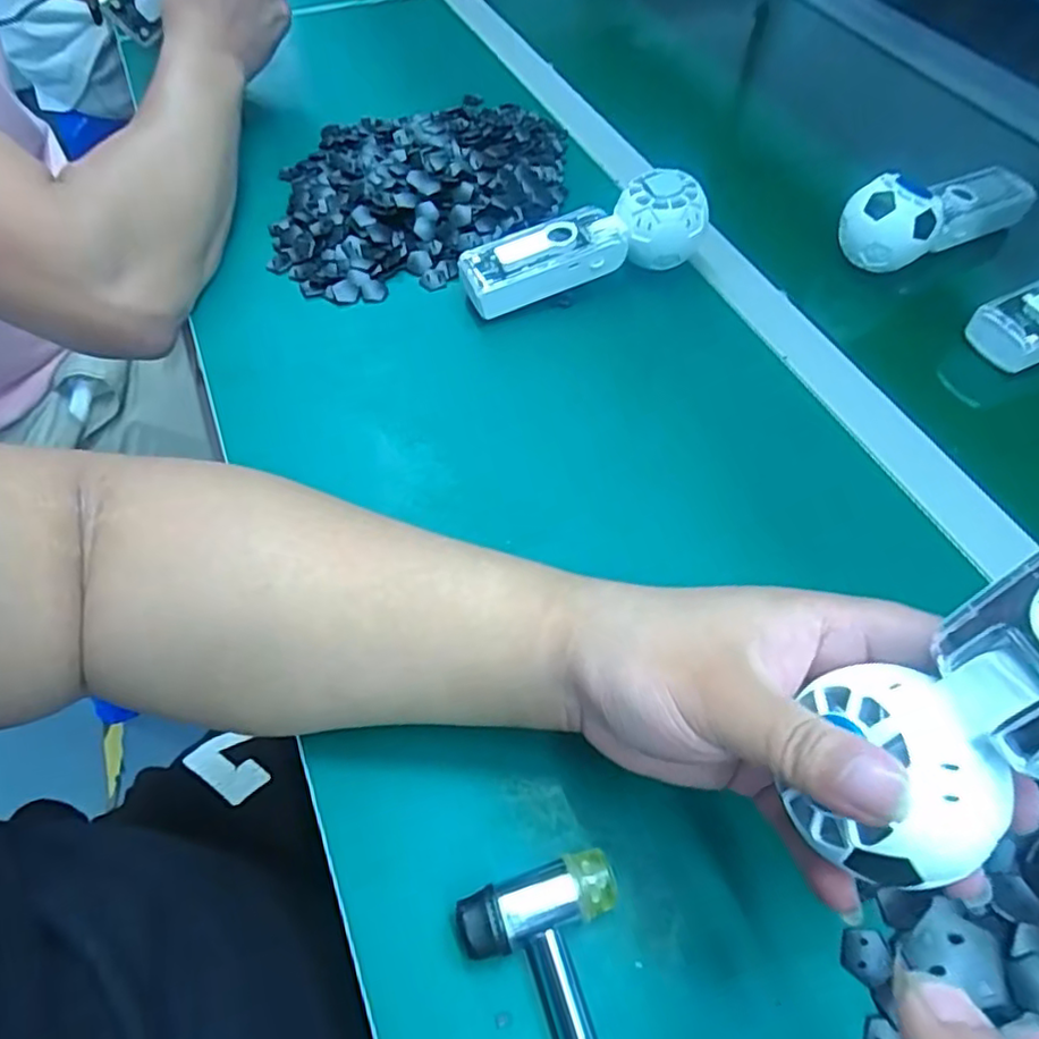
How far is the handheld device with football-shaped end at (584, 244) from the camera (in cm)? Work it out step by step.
Opposite edges: (471, 303), (707, 199)
Real size ≈ 17.7 cm
Size in the image = √((707 − 471)² + (303 − 199)²) = 258 px
Focal length ≈ 680 px
Depth = focal length × real size ÷ size in the image = 680 × 17.7 ÷ 258 = 46.7 cm
